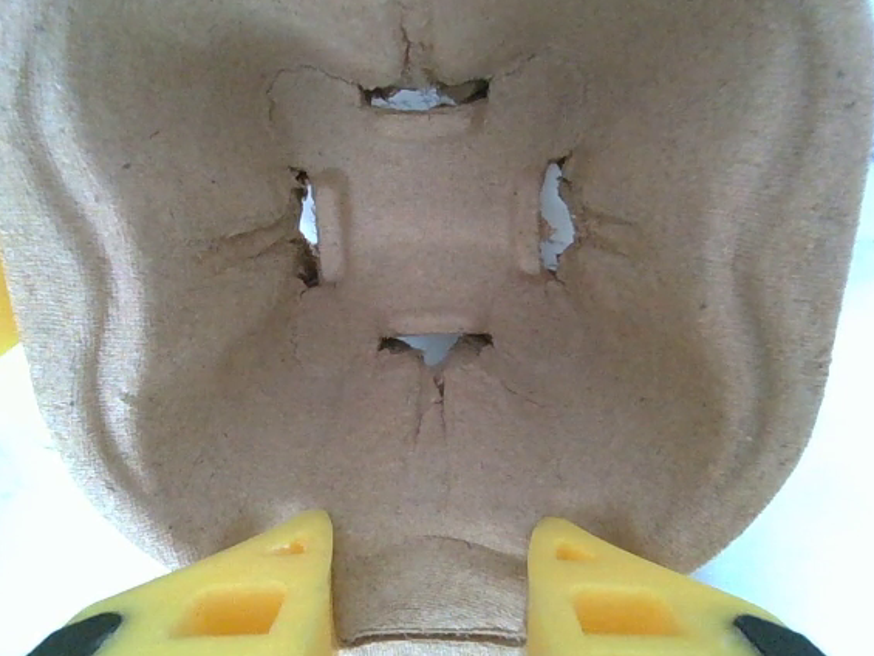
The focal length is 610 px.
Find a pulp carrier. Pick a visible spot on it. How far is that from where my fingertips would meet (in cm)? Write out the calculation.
Where the fingertips would meet: at (430, 552), depth ~ 9.3 cm
Pulp carrier: at (427, 251), depth ~ 11.3 cm
Ahead = object depth - fingertip depth = 11.3 - 9.3 = 2.0 cm
Right of the fingertips ~ 0.0 cm
Down from the fingertips ~ -4.8 cm
Straight-line distance = sqrt(ahead**2 + right**2 + down**2) = sqrt(2.0**2 + 0.0**2 + (-4.8)**2) = 5.2 cm
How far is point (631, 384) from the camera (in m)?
0.094
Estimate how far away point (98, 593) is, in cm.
17.4
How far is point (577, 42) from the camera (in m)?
0.087
